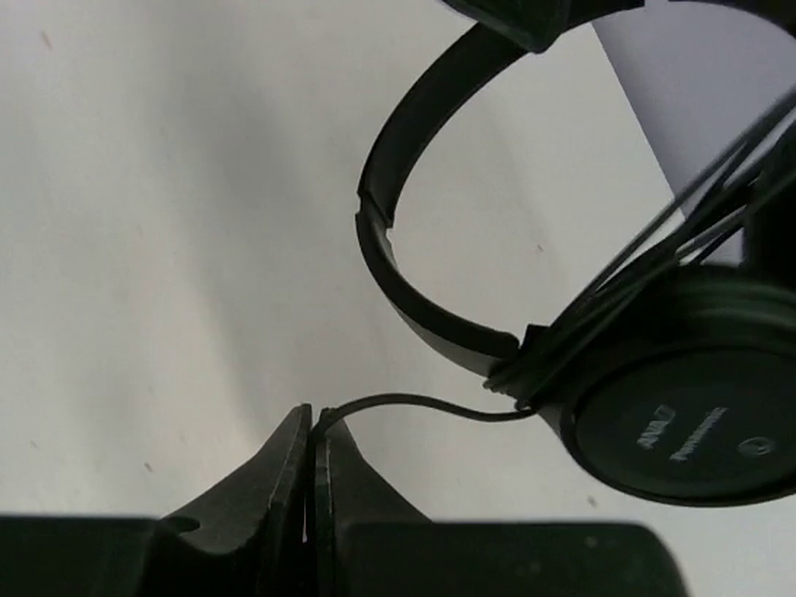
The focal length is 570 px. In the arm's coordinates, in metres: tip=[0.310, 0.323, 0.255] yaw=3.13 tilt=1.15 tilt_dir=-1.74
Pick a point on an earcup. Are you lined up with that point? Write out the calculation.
Earcup: pixel (689, 422)
Spot straight below the gripper: (210, 465)
Offset right in the image: about 0.104 m
Offset up in the image: about 0.001 m
Image right, in the arm's axes = (cos(yaw), sin(yaw)) = (cos(3.13), sin(3.13)) = (-1.000, 0.012)
Image up, in the arm's axes = (-sin(yaw), cos(yaw)) = (-0.012, -1.000)
Move = offset right * image right + offset up * image up = 0.104 * (-1.000, 0.012) + 0.001 * (-0.012, -1.000) = (-0.104, 0.000) m
Goal = tip + move = (0.310, 0.323) + (-0.104, 0.000) = (0.206, 0.323) m
Distance to move = sqrt((-0.104)^2 + 0.000^2) = 0.104 m
Lined up (within 0.02 m)? 0.104 >= 0.02, so no
